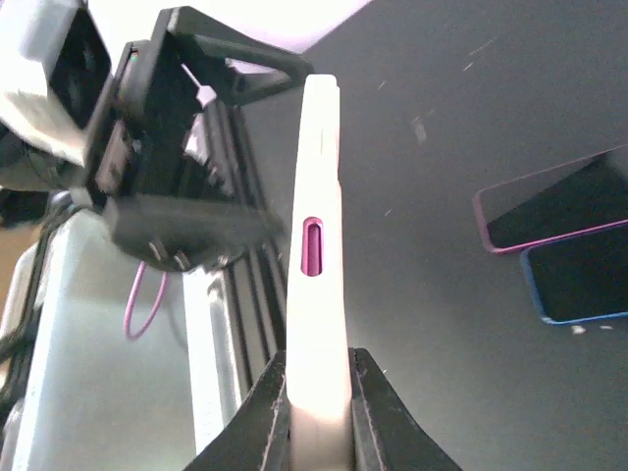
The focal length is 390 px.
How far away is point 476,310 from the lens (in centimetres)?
34.1

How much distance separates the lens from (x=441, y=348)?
0.342 metres

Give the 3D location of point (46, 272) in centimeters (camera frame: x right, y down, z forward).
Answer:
(-57.6, 7.8, 83.1)

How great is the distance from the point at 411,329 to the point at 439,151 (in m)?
0.205

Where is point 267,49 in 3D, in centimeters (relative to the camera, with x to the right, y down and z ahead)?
(-2.3, -10.1, 20.6)

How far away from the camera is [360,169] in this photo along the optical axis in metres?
0.487

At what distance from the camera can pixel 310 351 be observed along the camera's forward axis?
0.255ft

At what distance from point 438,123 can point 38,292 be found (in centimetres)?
84.8

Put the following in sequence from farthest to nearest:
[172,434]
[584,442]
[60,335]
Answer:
1. [60,335]
2. [172,434]
3. [584,442]

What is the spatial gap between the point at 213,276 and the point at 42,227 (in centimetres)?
68.8

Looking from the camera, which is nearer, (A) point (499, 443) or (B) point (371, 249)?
(A) point (499, 443)

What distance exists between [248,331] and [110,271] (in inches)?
14.57

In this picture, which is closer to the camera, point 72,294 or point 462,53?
point 462,53

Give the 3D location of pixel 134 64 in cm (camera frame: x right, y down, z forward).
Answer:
(-9.5, -9.4, 20.7)

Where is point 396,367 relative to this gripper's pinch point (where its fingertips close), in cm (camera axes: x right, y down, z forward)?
(7.8, 8.8, 26.0)

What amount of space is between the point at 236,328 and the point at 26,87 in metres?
0.372

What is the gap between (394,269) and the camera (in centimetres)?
40.1

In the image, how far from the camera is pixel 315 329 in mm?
81

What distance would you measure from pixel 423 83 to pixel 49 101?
17.65 inches

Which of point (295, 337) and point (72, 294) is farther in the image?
point (72, 294)

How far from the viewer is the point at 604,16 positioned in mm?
401

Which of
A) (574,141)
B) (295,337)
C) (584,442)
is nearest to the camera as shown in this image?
(295,337)

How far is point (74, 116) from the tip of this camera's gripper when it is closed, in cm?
15.3

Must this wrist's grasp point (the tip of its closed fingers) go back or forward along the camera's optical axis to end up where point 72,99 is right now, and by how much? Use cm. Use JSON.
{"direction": "forward", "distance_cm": 6.5}

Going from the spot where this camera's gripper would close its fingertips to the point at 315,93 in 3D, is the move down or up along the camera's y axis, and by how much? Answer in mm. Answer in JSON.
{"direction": "up", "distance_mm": 84}

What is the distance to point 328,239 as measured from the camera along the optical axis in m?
0.095

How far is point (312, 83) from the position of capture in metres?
0.142
